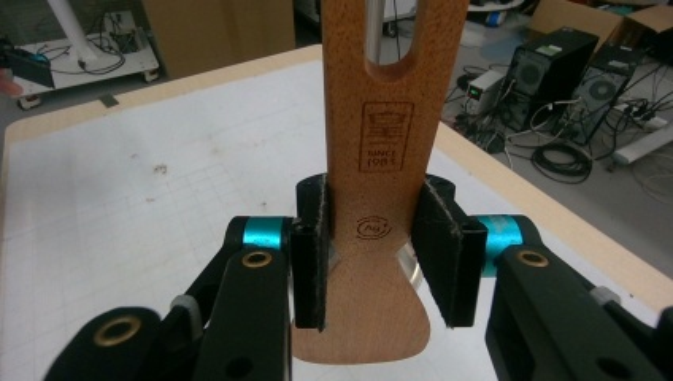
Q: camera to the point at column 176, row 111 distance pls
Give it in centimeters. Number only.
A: 54.6
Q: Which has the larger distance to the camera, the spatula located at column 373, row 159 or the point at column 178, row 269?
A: point at column 178, row 269
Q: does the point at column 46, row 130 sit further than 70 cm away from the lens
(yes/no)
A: no
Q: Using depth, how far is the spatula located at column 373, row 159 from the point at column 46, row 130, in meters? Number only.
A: 0.629
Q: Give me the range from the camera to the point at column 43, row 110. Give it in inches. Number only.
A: 67.8
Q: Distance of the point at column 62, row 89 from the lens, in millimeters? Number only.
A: 1856
